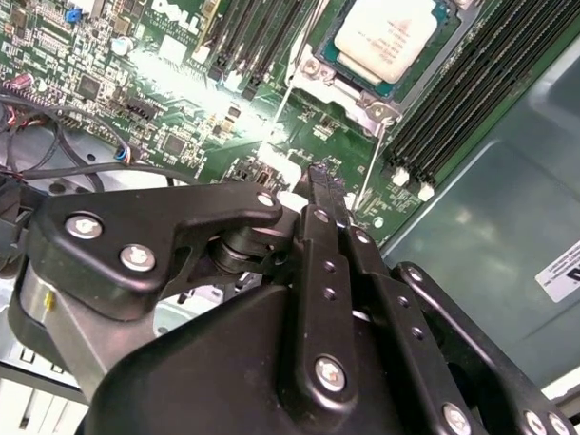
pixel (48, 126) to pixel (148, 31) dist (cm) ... 9.2
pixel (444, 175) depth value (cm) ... 24.5
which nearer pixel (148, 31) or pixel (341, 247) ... pixel (341, 247)
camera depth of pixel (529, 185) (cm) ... 18.9
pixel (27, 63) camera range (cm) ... 21.7
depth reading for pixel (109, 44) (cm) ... 21.0
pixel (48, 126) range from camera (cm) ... 23.6
